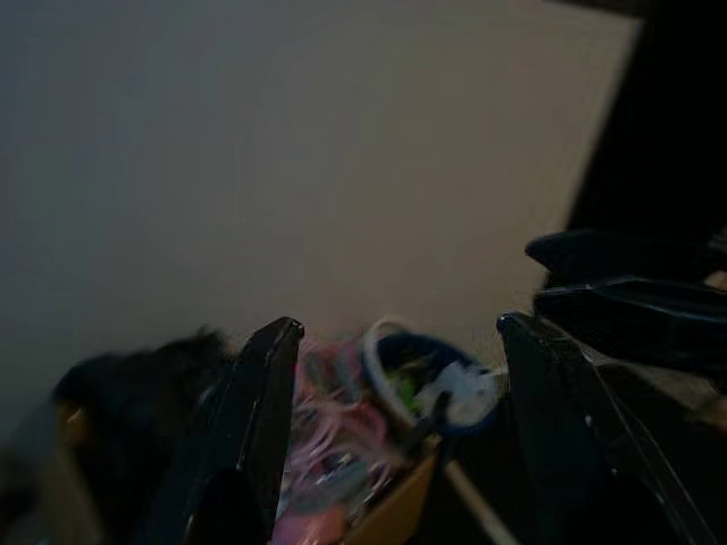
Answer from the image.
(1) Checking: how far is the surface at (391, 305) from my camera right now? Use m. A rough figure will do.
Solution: 0.97
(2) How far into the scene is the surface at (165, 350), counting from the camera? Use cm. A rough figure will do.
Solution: 77
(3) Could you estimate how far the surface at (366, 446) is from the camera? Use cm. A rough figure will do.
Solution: 74
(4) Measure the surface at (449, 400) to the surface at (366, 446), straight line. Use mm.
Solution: 250
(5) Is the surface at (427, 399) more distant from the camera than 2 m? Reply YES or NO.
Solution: NO
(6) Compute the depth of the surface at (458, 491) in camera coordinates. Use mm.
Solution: 872
